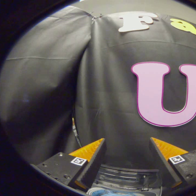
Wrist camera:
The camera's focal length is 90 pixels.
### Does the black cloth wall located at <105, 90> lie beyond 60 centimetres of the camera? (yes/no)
no

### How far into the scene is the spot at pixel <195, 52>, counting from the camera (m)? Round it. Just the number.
0.15

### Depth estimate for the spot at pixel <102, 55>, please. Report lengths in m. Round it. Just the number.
0.38

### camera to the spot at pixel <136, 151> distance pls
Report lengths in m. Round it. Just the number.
0.30

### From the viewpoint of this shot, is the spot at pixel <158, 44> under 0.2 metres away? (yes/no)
no

